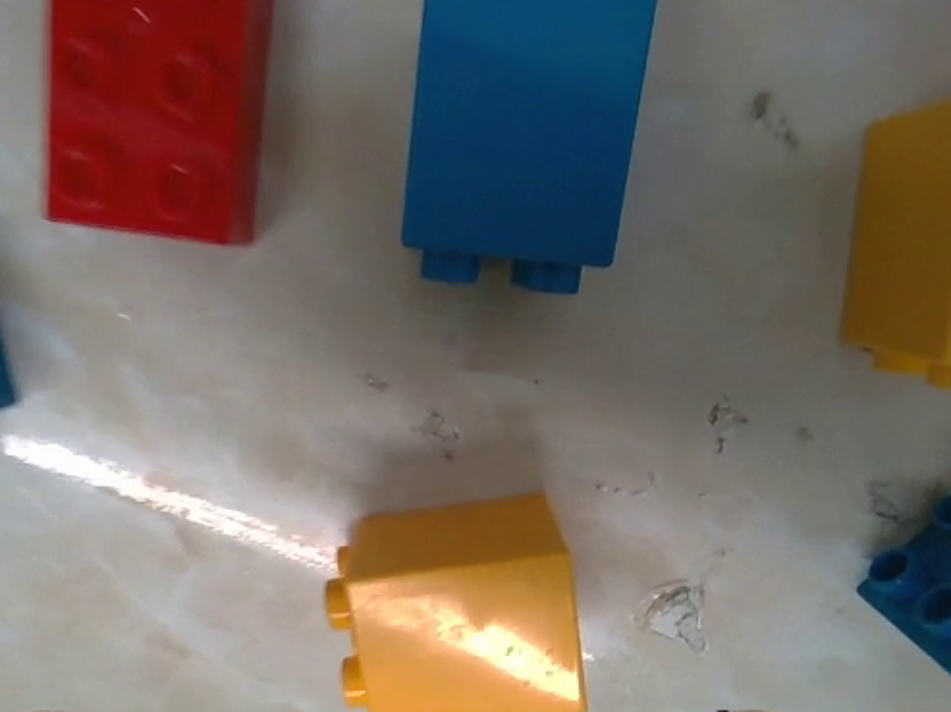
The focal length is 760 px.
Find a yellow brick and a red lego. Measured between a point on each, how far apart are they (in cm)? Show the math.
Yellow brick: pixel (928, 261), depth ≈ 11.6 cm
Red lego: pixel (157, 74), depth ≈ 11.9 cm
Difference across the image ≈ 12.4 cm
Depth difference = 11.9 − 11.6 = 0.3 cm
Distance = √(difference across the image² + depth difference²) = √(12.4² + 0.3²) = 12.4 cm
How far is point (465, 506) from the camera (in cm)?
15.4
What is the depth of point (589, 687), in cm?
16.5
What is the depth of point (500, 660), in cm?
12.9
